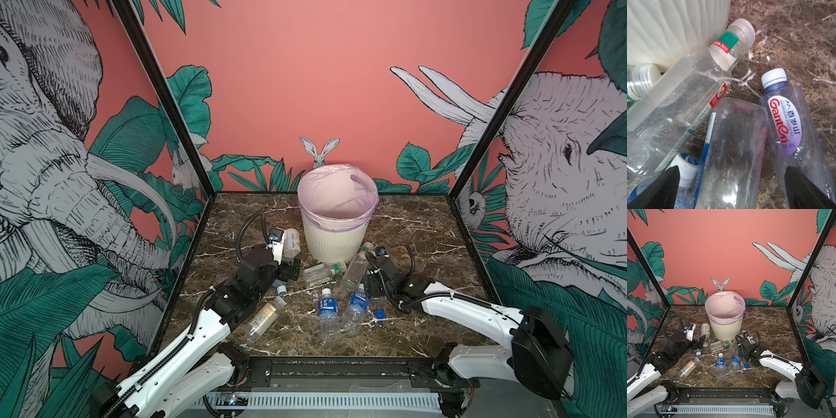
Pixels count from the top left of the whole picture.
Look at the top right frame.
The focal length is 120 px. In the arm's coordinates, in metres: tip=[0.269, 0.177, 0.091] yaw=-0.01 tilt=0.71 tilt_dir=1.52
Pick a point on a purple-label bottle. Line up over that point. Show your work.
Purple-label bottle: at (788, 123)
Where the gripper would land: (729, 167)
Offset right in the picture ~ 0.065 m
Offset up in the picture ~ 0.039 m
Picture right, in the arm's axes = (cos(yaw), sin(yaw)) = (cos(-0.01), sin(-0.01)) = (1.000, -0.010)
Picture up, in the arm's axes = (-sin(yaw), cos(yaw)) = (0.010, 1.000)
Move = offset right * picture right + offset up * picture up = 0.065 * (1.000, -0.010) + 0.039 * (0.010, 1.000) = (0.065, 0.038) m
Goal = tip + move = (0.269, 0.177) + (0.065, 0.038) = (0.334, 0.215) m
Length of the move = sqrt(0.065**2 + 0.038**2) = 0.075 m
Already lined up (within 0.02 m)? 0.075 >= 0.02, so no
